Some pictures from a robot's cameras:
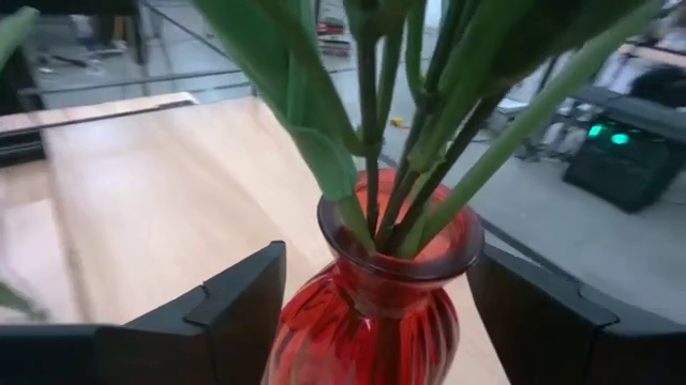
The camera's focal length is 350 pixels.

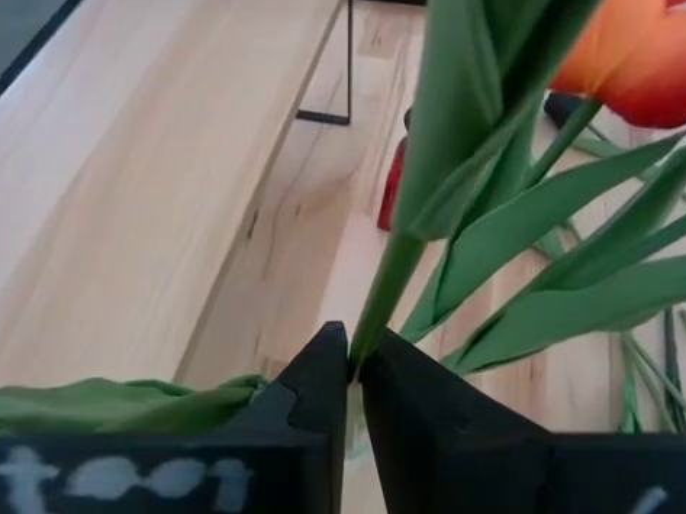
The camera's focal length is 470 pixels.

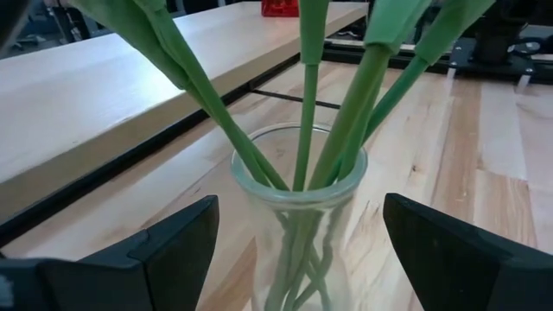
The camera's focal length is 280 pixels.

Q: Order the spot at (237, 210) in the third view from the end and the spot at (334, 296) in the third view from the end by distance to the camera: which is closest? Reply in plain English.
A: Comparing how far the spot at (237, 210) in the third view from the end and the spot at (334, 296) in the third view from the end are from the camera, the nearer is the spot at (334, 296) in the third view from the end.
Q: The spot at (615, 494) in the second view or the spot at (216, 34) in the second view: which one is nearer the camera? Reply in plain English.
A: Looking at the spot at (615, 494) in the second view and the spot at (216, 34) in the second view, the camera sits closer to the spot at (615, 494) in the second view.
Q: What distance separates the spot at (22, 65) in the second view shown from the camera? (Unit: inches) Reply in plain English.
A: The distance between the lens and the spot at (22, 65) in the second view shown is 70.2 inches.
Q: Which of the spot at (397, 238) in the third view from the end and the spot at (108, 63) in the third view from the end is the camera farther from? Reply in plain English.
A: Of the spot at (397, 238) in the third view from the end and the spot at (108, 63) in the third view from the end, the one sitting further away is the spot at (108, 63) in the third view from the end.
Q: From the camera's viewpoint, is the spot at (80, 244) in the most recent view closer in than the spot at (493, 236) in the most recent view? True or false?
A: false
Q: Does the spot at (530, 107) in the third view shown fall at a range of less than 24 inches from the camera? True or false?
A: true
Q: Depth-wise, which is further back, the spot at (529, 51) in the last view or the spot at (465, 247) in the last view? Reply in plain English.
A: Of the spot at (529, 51) in the last view and the spot at (465, 247) in the last view, the one with the larger depth is the spot at (529, 51) in the last view.
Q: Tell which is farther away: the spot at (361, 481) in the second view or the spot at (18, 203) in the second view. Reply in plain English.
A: Between the spot at (18, 203) in the second view and the spot at (361, 481) in the second view, the one that lies farther from the camera is the spot at (361, 481) in the second view.
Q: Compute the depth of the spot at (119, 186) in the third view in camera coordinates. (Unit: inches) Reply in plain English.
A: The depth of the spot at (119, 186) in the third view is 12.4 inches.
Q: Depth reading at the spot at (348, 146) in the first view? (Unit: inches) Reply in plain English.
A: As far as I can tell, the spot at (348, 146) in the first view is 2.8 inches from the camera.
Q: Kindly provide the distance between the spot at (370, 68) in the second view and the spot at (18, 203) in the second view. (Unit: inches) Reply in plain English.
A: A string stretched from the spot at (370, 68) in the second view to the spot at (18, 203) in the second view would measure 15.3 inches.
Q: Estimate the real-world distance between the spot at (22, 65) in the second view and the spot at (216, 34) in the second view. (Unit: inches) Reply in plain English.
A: The spot at (22, 65) in the second view and the spot at (216, 34) in the second view sit about 77.8 inches from each other.
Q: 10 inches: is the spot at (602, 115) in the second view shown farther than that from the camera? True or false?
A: true
